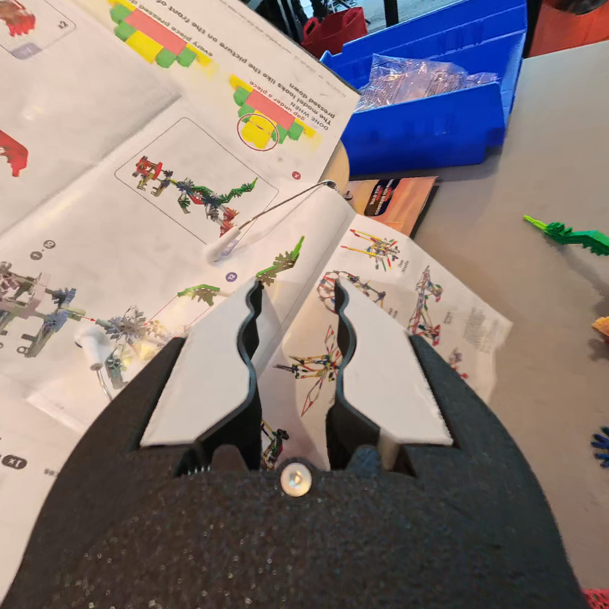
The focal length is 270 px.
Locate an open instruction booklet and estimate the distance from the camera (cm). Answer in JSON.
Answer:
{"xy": [156, 204], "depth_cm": 15.9}

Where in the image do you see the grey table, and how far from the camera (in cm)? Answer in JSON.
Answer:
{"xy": [551, 163], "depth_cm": 32.2}

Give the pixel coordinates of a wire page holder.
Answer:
(279,204)

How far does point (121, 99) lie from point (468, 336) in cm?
26.2

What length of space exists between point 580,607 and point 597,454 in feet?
0.79

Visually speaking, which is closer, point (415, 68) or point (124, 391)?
point (124, 391)

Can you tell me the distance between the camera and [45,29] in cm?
15.5

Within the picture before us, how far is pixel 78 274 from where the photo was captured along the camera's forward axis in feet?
0.45

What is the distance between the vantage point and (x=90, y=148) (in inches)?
5.97

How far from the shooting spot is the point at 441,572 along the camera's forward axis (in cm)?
4.0

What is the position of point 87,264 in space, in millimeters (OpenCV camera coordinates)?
(-114, -21, 140)

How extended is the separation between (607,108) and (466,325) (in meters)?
0.39

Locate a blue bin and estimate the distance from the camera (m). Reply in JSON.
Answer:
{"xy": [431, 122], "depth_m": 0.331}

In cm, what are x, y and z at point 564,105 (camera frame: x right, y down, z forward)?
(33.7, -25.7, 35.4)

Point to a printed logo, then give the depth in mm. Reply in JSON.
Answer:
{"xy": [383, 197], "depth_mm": 376}

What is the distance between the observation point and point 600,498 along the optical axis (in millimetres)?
187

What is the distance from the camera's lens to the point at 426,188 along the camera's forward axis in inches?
13.67

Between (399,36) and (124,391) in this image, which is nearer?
(124,391)

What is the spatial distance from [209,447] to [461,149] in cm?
43.5

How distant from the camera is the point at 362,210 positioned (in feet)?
1.27

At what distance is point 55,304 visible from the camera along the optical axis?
0.433 ft

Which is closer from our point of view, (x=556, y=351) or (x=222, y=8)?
(x=222, y=8)
